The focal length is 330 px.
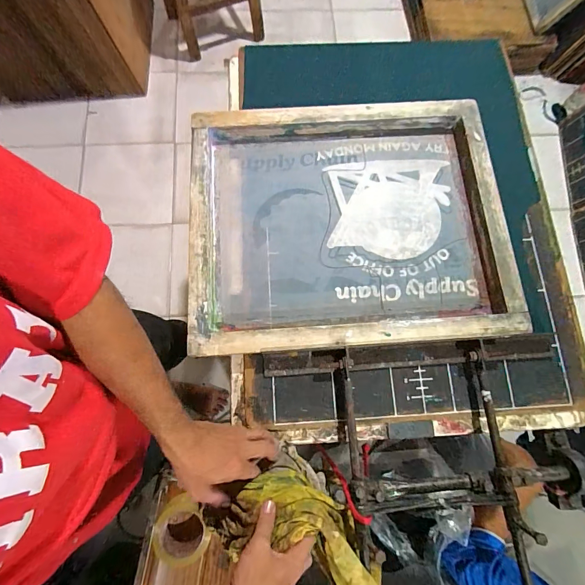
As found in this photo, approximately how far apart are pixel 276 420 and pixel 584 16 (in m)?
2.196

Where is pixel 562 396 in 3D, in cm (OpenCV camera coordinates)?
(45.9, 17.6, 56.6)

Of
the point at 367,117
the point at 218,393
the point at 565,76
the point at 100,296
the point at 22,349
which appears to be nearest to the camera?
the point at 22,349

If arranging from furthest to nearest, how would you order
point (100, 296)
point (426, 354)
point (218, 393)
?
1. point (218, 393)
2. point (426, 354)
3. point (100, 296)

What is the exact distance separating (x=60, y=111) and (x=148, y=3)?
0.646 m

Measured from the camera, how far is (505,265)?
58.7 centimetres

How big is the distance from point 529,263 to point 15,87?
206.3 cm

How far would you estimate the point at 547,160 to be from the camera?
166.2 cm

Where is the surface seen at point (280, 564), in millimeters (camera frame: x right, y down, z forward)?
(-14, 319, 391)

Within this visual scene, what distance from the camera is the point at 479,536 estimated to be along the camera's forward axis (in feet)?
2.472

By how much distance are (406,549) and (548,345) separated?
2.014 ft

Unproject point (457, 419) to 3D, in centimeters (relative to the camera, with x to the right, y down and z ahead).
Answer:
(27.3, 21.1, 55.3)

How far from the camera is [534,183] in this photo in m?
0.661

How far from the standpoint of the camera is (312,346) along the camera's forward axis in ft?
1.784

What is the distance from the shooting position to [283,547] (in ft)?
1.380

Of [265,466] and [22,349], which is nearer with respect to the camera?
[22,349]

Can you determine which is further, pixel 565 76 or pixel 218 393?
pixel 565 76

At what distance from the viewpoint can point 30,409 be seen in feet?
0.859

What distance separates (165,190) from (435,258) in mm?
1278

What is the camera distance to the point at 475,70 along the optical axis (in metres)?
0.716

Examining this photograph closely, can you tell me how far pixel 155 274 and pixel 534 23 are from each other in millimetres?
2115

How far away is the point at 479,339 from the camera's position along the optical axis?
556 mm

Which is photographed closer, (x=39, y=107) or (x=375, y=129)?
(x=375, y=129)
